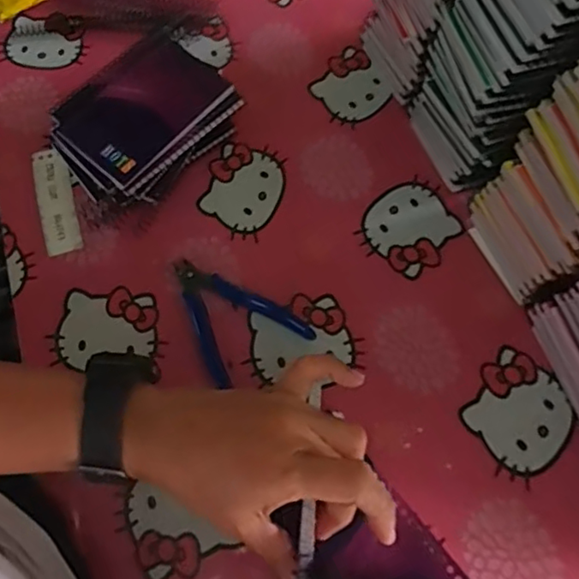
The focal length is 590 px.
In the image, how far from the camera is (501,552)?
0.450 meters

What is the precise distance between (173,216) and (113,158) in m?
0.077

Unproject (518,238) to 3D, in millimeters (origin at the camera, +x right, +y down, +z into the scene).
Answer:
(173, -44, 496)

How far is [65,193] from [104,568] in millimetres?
296

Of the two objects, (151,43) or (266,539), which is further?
(151,43)

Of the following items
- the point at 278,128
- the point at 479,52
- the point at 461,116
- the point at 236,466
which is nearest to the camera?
the point at 236,466

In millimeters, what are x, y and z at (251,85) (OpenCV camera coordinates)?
(-40, -201, 558)

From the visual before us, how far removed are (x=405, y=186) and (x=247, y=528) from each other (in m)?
0.336

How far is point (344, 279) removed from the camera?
1.650 ft

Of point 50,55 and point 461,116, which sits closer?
point 461,116

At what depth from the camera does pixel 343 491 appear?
0.958 ft

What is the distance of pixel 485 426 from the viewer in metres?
0.479

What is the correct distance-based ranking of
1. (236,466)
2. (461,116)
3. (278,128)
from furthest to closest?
(278,128)
(461,116)
(236,466)

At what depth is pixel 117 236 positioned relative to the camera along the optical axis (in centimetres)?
48.3

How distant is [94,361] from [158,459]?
0.065m

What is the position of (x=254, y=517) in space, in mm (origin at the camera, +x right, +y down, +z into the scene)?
(-21, 112, 311)

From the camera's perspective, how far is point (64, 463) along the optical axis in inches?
12.11

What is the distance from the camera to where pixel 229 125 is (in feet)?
1.729

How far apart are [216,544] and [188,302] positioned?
0.175 metres

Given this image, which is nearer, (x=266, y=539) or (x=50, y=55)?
(x=266, y=539)

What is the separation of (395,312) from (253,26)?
1.069 feet

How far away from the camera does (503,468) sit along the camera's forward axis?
47.0 centimetres

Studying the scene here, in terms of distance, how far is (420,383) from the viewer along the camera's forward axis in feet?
1.585
